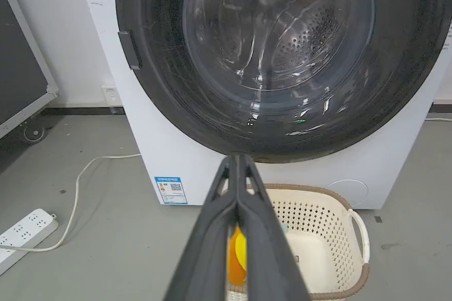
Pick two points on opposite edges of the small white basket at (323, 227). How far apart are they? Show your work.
True size ≈ 23.2 cm
Edge pixels: (306, 186), (351, 295)
Size in pixels = √((351 - 306)² + (295 - 186)²) = 118 px
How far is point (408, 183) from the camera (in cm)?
75.5
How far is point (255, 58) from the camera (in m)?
0.47
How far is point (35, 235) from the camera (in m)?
0.67
